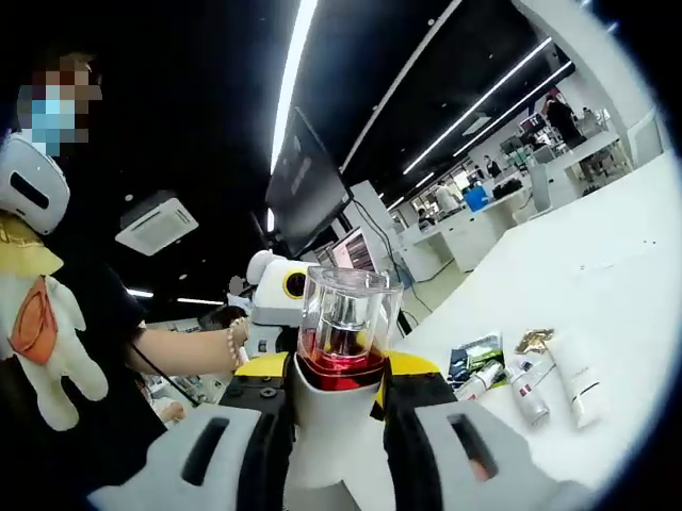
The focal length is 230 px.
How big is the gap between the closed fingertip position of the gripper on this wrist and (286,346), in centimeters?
9.9

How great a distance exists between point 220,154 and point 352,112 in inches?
71.70

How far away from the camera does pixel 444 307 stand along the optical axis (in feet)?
2.17

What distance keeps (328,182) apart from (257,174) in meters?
2.57

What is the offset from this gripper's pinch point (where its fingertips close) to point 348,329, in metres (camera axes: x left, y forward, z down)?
(0.007, -0.039, -0.025)

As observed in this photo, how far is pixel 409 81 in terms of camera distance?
2.30 metres

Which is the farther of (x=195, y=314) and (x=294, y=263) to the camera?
(x=195, y=314)

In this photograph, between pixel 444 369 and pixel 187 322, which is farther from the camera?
pixel 187 322

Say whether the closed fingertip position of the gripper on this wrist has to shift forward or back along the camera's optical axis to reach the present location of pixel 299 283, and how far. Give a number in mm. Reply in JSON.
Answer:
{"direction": "forward", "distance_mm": 80}

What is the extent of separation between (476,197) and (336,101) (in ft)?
6.97

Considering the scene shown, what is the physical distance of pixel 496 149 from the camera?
4370 mm

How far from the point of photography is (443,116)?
3.54m

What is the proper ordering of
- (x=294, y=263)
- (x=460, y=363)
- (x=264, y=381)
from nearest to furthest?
(x=264, y=381) < (x=294, y=263) < (x=460, y=363)

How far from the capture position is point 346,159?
3889 mm

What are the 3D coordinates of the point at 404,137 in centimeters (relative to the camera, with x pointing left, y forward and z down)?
(-131.4, 389.6, -234.4)

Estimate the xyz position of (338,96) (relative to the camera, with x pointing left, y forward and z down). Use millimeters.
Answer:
(-3, 2237, -1938)

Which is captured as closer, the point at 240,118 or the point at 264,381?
the point at 264,381

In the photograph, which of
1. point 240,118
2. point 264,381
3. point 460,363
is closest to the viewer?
point 264,381

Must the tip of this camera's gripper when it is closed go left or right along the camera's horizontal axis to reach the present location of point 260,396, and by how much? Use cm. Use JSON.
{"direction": "left", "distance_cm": 4.0}

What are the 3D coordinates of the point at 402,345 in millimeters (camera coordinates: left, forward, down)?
(-187, 602, 261)

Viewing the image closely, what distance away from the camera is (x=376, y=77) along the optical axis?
208.4 cm

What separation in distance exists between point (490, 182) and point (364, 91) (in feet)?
6.93

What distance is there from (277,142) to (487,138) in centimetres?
556.9

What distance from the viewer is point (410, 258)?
12.298ft

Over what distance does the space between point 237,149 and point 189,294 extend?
4029 millimetres

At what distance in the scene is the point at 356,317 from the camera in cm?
8.8

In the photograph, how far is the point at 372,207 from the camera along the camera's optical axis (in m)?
5.11
